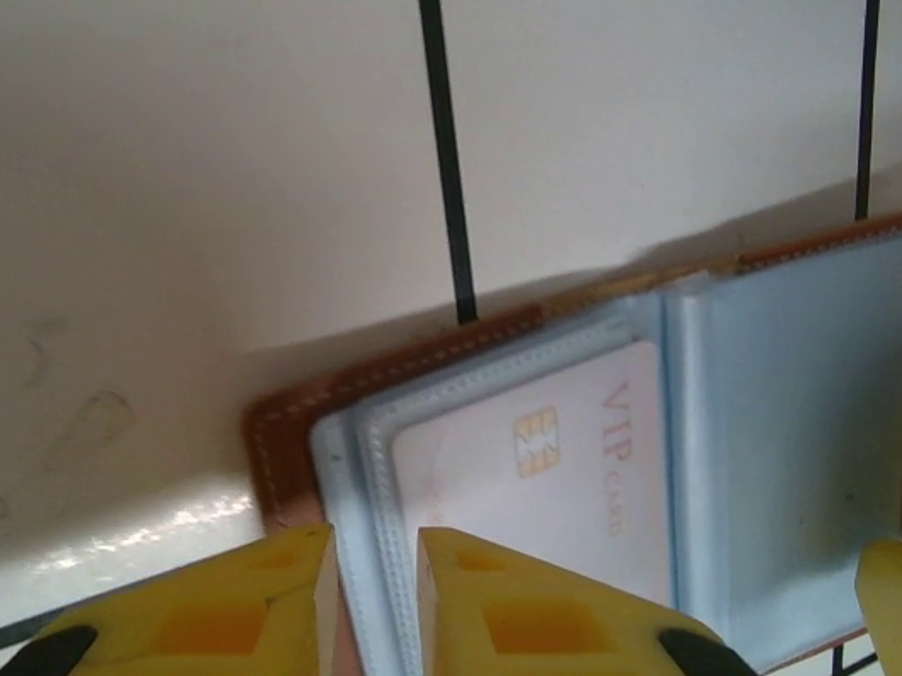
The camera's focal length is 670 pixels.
The straight-line distance between the gripper tips and the pale credit card at column 541, row 462 is 0.040 meters.
